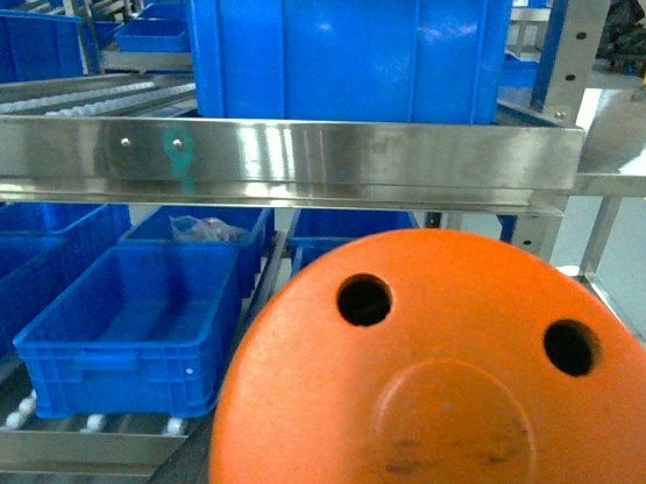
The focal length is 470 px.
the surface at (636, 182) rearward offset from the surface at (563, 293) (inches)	25.9
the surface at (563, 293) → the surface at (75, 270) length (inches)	54.2
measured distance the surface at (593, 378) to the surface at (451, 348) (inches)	0.9
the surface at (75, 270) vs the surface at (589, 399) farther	surface at (75, 270)
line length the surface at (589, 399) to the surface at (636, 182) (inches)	32.2
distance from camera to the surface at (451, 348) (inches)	3.0
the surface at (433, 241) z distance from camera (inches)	3.4
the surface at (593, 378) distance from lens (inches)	2.9
